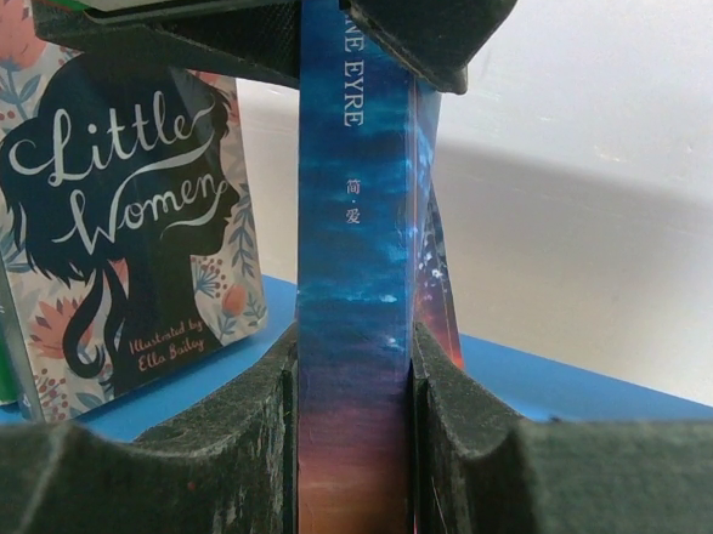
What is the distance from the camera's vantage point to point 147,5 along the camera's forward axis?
7.1cm

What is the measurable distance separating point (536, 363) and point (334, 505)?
0.917 feet

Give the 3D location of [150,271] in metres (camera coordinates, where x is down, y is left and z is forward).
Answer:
(0.002, 0.100, 0.261)

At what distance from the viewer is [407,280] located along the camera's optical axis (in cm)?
10.6

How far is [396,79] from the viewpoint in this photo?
0.351ft

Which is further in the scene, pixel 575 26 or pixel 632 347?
pixel 632 347

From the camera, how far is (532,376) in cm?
34.1

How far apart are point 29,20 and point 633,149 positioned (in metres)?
0.38

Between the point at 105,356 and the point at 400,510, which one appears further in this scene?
the point at 105,356

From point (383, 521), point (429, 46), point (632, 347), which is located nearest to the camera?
point (429, 46)

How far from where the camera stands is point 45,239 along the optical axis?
221 millimetres

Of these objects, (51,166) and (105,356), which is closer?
(51,166)

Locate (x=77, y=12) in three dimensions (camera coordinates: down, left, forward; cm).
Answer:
(-3.7, 4.1, 7.9)

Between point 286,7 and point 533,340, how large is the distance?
415 millimetres

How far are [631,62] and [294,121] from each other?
27.2 centimetres

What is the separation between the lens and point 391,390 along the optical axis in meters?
0.11

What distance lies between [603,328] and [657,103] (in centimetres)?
18.7

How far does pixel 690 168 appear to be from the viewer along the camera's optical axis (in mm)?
382

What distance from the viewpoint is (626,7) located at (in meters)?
0.36

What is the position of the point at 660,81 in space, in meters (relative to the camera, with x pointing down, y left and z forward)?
(-0.135, -0.221, 0.369)

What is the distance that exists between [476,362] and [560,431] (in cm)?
32.2

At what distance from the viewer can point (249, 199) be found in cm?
30.3

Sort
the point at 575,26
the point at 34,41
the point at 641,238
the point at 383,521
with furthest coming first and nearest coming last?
the point at 641,238 > the point at 575,26 > the point at 34,41 > the point at 383,521
